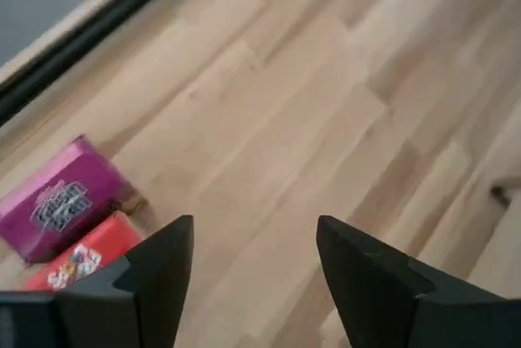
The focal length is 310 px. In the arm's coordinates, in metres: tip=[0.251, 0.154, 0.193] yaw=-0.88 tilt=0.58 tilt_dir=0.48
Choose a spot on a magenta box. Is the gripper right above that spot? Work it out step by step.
Magenta box: pixel (41, 217)
Where the gripper would land: (214, 240)
Offset right in the picture ≈ -0.107 m
Offset up in the picture ≈ 0.010 m
Picture right, in the arm's axes = (cos(yaw), sin(yaw)) = (cos(-0.88), sin(-0.88)) = (0.637, -0.771)
Picture up, in the arm's axes = (-sin(yaw), cos(yaw)) = (0.771, 0.637)
Move = offset right * picture right + offset up * picture up = -0.107 * (0.637, -0.771) + 0.010 * (0.771, 0.637) = (-0.060, 0.089) m
Target = tip + move = (0.251, 0.154) + (-0.060, 0.089) = (0.191, 0.243) m
Distance to move = sqrt((-0.060)^2 + 0.089^2) = 0.107 m
Lined up (within 0.02 m)? 0.107 >= 0.02, so no
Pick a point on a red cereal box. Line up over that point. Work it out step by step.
Red cereal box: pixel (112, 238)
Where the gripper would land: (214, 240)
Offset right in the picture ≈ -0.070 m
Offset up in the picture ≈ -0.001 m
Picture right, in the arm's axes = (cos(yaw), sin(yaw)) = (cos(-0.88), sin(-0.88)) = (0.637, -0.771)
Picture up, in the arm's axes = (-sin(yaw), cos(yaw)) = (0.771, 0.637)
Move = offset right * picture right + offset up * picture up = -0.070 * (0.637, -0.771) + (-0.001) * (0.771, 0.637) = (-0.045, 0.053) m
Target = tip + move = (0.251, 0.154) + (-0.045, 0.053) = (0.206, 0.207) m
Distance to move = sqrt((-0.045)^2 + 0.053^2) = 0.070 m
Lined up to begin with (within 0.02 m)? 0.070 >= 0.02, so no
